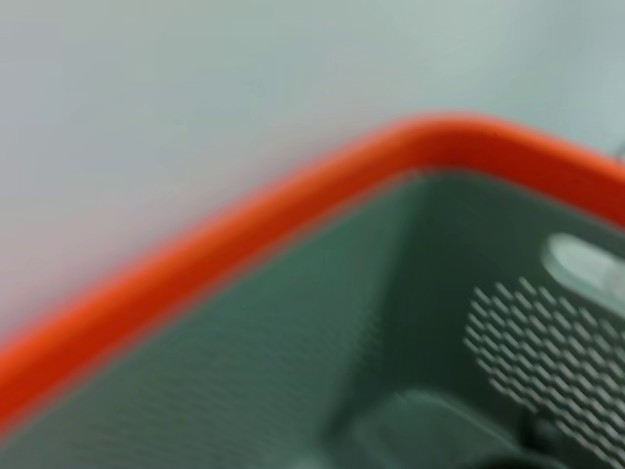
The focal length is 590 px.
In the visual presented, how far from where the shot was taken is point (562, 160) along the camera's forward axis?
9.64 inches

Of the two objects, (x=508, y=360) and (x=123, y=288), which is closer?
(x=123, y=288)

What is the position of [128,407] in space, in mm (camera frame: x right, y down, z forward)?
(-70, 67, 236)

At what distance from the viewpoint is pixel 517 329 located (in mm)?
310

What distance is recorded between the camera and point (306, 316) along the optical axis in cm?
29.3

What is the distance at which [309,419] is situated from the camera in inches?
13.87

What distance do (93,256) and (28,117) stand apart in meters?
0.060

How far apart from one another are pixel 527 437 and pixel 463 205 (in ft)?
0.502

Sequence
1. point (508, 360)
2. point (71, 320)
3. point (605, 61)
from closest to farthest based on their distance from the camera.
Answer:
point (71, 320) → point (508, 360) → point (605, 61)

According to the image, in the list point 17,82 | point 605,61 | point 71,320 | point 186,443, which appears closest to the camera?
point 17,82

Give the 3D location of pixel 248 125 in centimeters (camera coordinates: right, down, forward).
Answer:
(-2.3, -4.6, 24.2)

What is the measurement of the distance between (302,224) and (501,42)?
0.587ft

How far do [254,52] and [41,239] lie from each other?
103mm

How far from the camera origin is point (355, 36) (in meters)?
0.259

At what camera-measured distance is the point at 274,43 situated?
0.231 meters

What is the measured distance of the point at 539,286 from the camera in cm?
28.7

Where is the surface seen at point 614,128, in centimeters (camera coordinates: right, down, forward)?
(28.5, -10.2, 55.5)

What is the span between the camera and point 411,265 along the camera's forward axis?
316 millimetres

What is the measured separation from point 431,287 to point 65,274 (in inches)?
7.42

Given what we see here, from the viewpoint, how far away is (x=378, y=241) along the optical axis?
29.9cm

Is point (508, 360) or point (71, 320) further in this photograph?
point (508, 360)

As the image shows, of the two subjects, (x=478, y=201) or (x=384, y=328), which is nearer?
(x=478, y=201)

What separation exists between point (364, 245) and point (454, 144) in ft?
0.214
